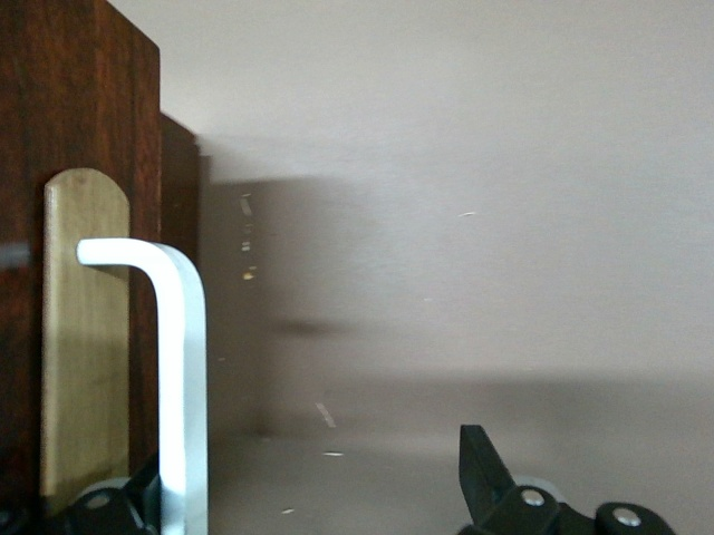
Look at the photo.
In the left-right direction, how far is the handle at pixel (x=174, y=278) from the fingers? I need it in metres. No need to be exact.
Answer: Left: 0.04 m
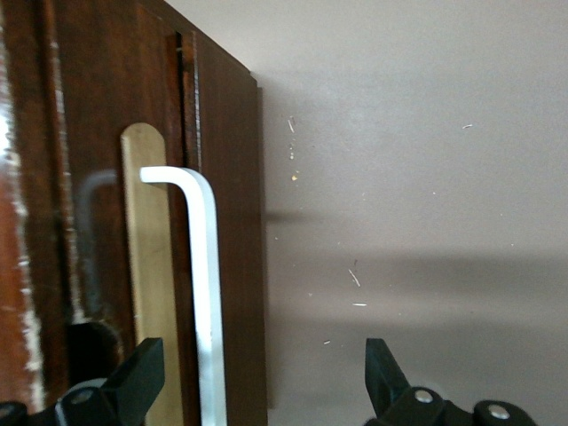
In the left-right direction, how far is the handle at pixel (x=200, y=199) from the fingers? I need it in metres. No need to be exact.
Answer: Left: 0.03 m
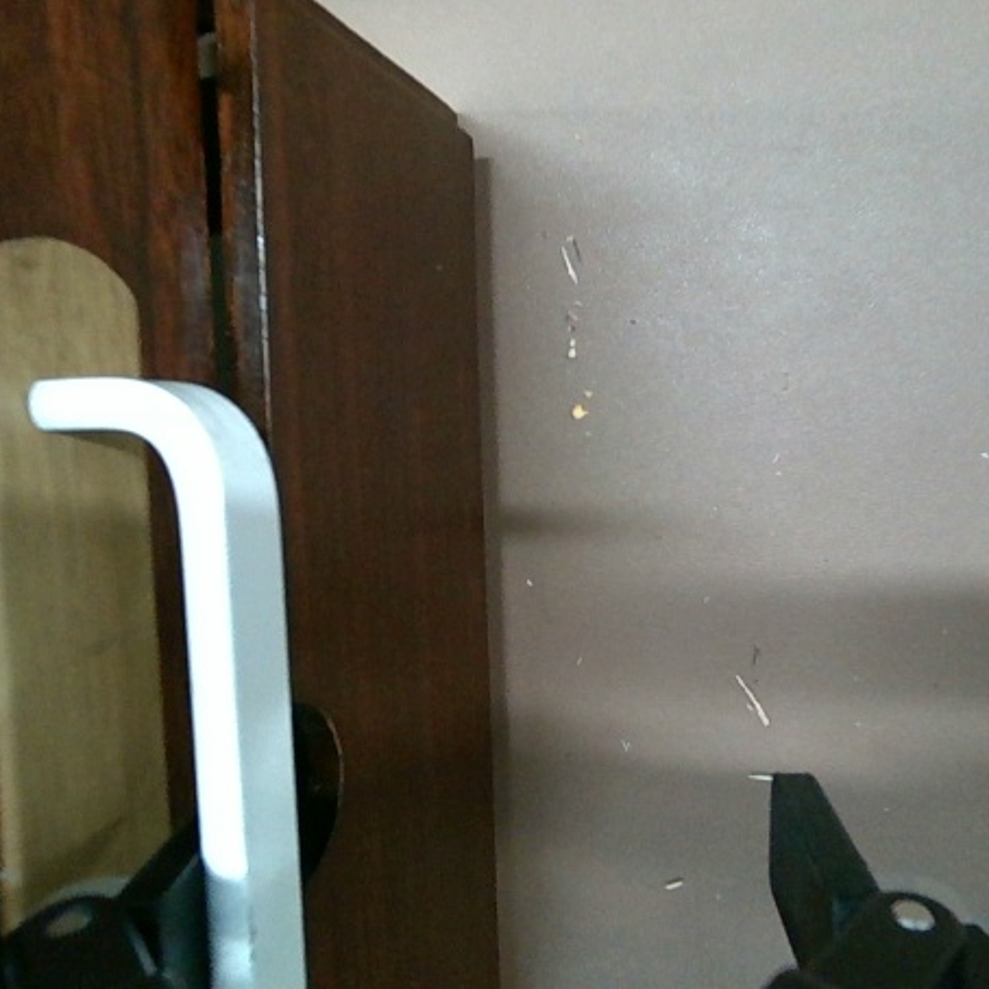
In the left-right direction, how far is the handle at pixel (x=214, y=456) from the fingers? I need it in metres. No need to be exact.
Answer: Left: 0.04 m
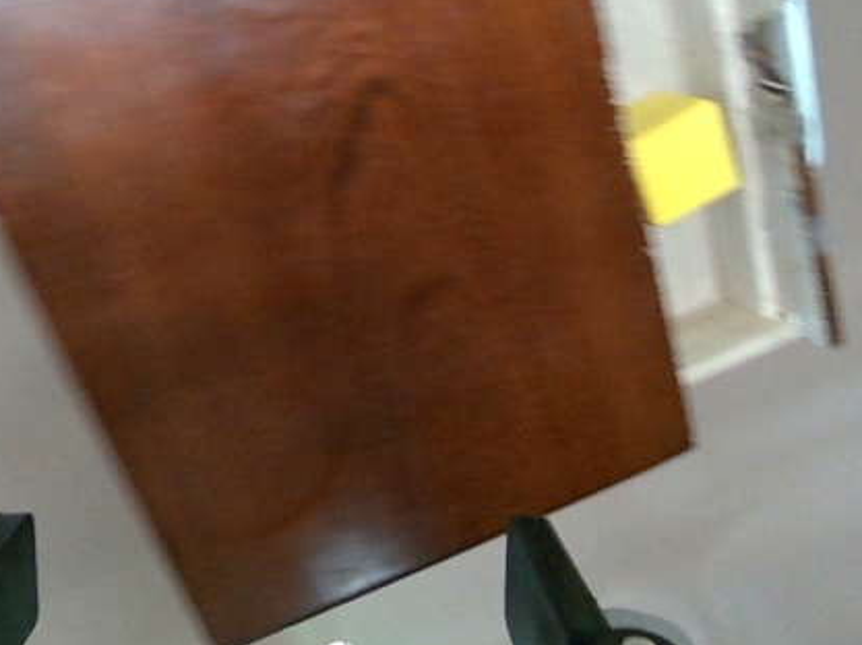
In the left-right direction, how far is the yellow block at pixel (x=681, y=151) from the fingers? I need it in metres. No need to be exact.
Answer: Right: 0.20 m
